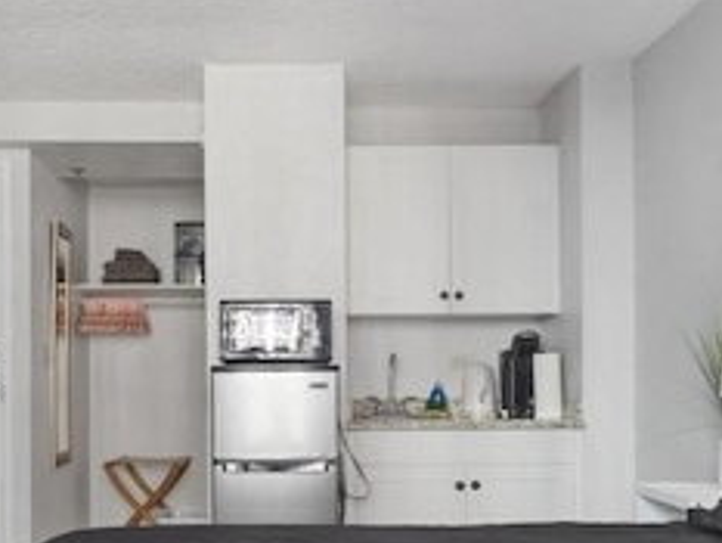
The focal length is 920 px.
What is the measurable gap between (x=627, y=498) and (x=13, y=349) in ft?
10.1

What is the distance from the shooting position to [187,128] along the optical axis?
4665 mm

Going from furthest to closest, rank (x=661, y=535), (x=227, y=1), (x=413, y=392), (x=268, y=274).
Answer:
(x=413, y=392), (x=268, y=274), (x=227, y=1), (x=661, y=535)

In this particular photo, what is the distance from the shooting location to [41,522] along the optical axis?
15.2 feet

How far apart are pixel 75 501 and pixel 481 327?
260 centimetres

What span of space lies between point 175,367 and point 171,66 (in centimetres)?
216

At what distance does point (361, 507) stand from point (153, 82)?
218 cm

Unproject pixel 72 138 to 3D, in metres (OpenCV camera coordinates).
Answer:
(-1.45, -0.65, 4.58)

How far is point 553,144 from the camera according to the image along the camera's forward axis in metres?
4.74

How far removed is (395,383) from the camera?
4897 mm

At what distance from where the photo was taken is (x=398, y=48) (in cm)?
404

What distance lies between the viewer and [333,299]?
13.4 feet

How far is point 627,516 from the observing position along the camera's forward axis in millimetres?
4170

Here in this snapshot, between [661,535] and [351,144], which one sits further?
[351,144]

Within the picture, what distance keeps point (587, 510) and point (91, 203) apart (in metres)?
3.55

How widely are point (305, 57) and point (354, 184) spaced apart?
0.73 metres

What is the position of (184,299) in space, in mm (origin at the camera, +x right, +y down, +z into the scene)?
(-1107, 185, 5639)

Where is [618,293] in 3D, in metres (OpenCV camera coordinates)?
(1.13, 0.12, 4.25)

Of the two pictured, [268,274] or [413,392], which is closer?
[268,274]

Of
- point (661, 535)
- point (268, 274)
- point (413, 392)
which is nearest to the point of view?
point (661, 535)

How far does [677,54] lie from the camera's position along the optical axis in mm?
3895

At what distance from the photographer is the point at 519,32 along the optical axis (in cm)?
393

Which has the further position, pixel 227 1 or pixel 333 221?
pixel 333 221
